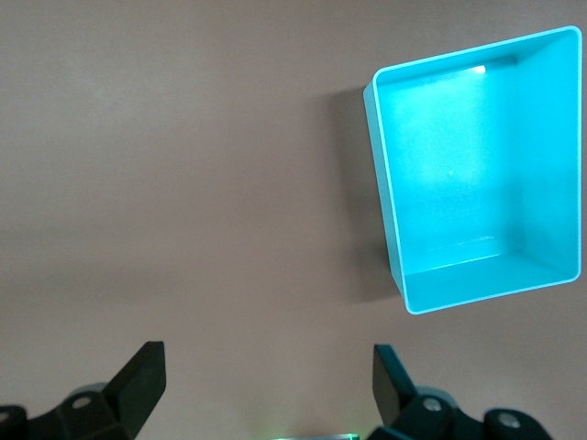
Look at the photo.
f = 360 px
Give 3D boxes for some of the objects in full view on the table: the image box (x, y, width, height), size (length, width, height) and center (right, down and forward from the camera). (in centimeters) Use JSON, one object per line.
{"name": "teal plastic object", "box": [364, 27, 217, 287], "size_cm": [31.9, 25.0, 10.3], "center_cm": [23.9, -5.8, 48.8]}

